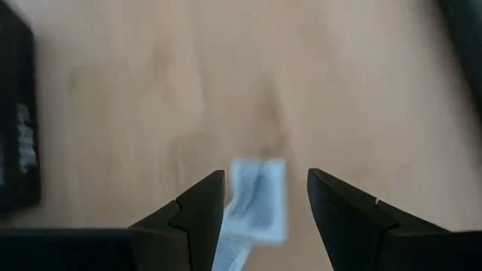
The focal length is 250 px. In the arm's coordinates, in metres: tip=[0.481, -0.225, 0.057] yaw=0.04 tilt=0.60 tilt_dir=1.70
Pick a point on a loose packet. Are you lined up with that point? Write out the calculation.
Loose packet: pixel (257, 199)
Going straight down, the gripper lands at: (262, 183)
Error right in the image: about -0.003 m
Error up in the image: about -0.010 m
Image right, in the arm's axes = (cos(yaw), sin(yaw)) = (cos(0.04), sin(0.04)) = (0.999, 0.040)
Image up, in the arm's axes = (-sin(yaw), cos(yaw)) = (-0.040, 0.999)
Move = error right * image right + error up * image up = -0.003 * (0.999, 0.040) + (-0.010) * (-0.040, 0.999) = (-0.003, -0.010) m
Target = tip + move = (0.481, -0.225) + (-0.003, -0.010) = (0.478, -0.235) m
Distance to move = sqrt((-0.003)^2 + (-0.010)^2) = 0.010 m
Lined up (within 0.02 m)? 0.010 < 0.02, so yes
